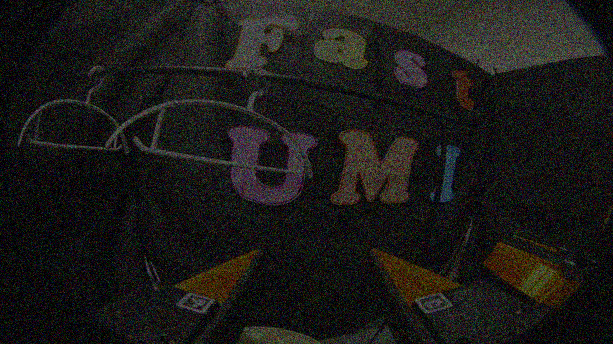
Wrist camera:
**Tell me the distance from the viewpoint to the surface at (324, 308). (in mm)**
~749 mm

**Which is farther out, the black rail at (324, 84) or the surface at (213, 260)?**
The surface at (213, 260)

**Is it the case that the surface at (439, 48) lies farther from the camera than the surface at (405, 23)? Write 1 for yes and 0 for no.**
0

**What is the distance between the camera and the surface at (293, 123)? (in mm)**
~717 mm

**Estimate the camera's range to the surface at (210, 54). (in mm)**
~680 mm

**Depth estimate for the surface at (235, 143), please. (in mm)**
~705 mm

